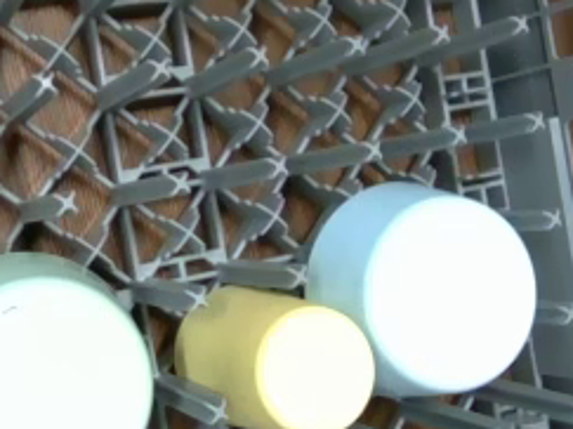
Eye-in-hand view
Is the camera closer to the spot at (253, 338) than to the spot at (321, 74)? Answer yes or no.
Yes
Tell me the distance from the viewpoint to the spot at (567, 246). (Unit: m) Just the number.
0.51
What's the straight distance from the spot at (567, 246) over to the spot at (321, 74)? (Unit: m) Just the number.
0.18
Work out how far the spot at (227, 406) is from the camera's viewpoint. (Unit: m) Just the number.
0.36
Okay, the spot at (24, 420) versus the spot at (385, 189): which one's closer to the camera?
spot at (24, 420)
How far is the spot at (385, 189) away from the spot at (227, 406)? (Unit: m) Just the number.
0.15
